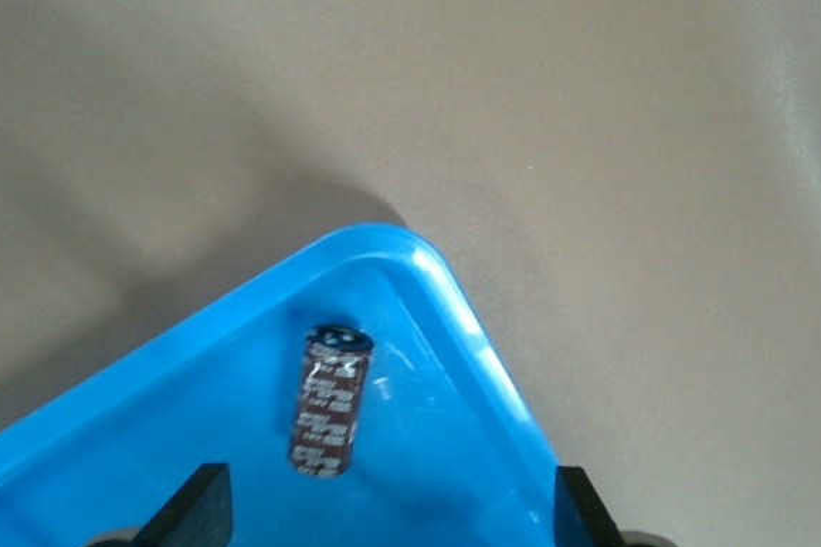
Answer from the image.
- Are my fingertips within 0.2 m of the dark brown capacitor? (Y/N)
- Y
